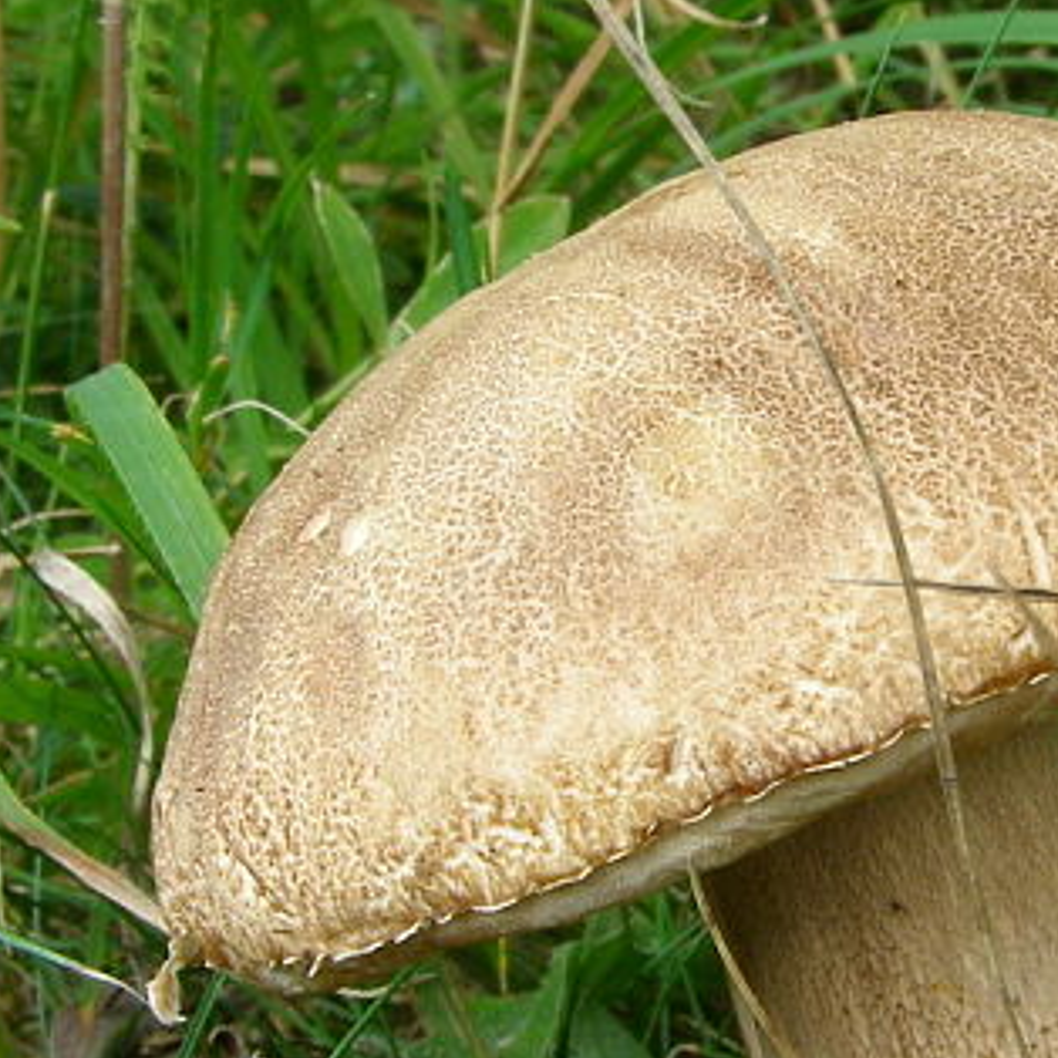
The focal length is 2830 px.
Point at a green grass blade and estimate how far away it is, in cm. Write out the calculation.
Location: (153, 476)
Edge pixels: (99, 372), (203, 601)
Span in pixels = √((203 - 99)² + (601 - 372)²) = 252 px
True span ≈ 2.7 cm
Distance from the camera = focal length × true span / span in pixels = 2830 × 2.7 / 252 = 30.3 cm
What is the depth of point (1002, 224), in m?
0.253
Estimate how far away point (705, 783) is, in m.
0.222
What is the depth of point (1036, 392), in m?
0.236
